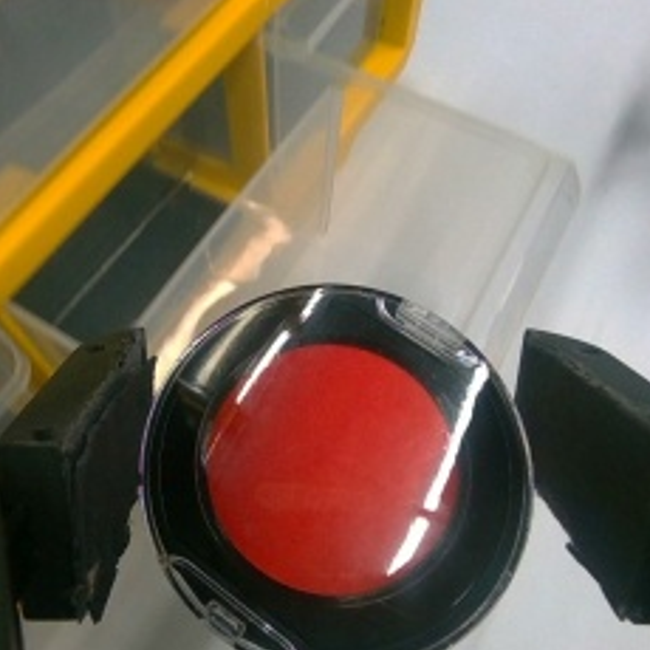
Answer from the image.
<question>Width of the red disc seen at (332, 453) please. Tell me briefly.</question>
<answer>I'd put it at 3.3 centimetres.</answer>
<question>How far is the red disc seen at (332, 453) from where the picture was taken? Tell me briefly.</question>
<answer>Roughly 8.2 centimetres.</answer>
